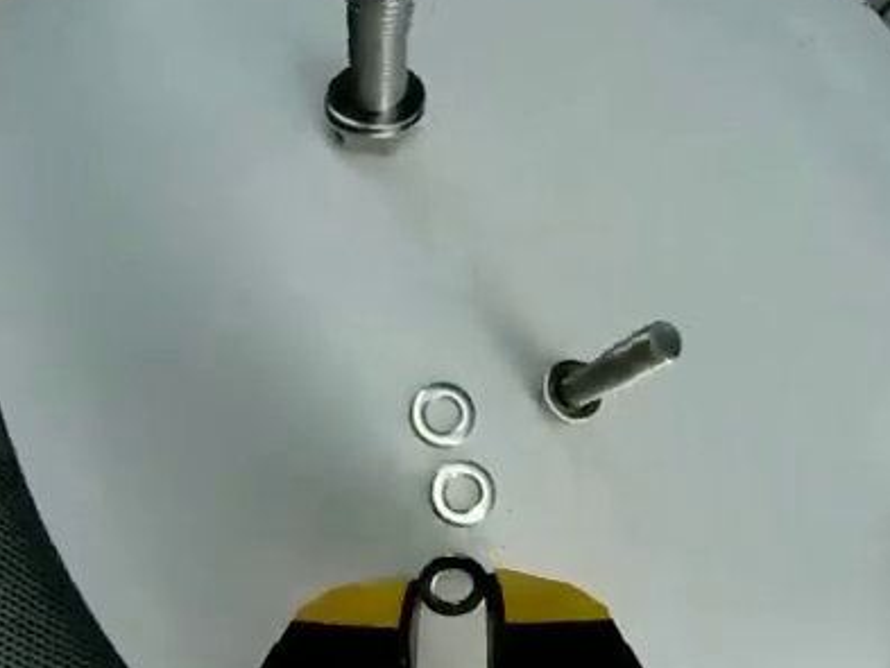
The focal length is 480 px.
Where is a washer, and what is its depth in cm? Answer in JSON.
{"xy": [438, 392], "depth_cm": 14.3}
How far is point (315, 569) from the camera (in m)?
0.127
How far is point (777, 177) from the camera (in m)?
0.187
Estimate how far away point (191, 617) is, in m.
0.119
